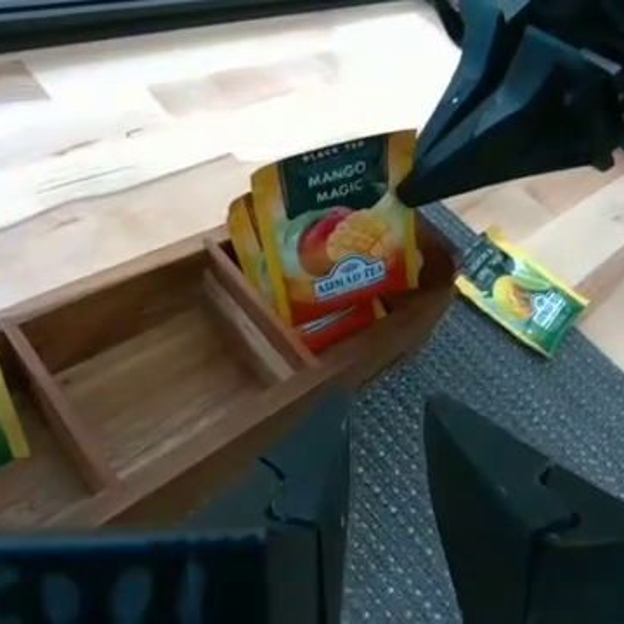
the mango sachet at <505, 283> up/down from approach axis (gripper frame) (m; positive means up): -0.04
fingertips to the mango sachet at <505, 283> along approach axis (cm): 22
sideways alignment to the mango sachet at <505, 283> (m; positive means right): 0.08
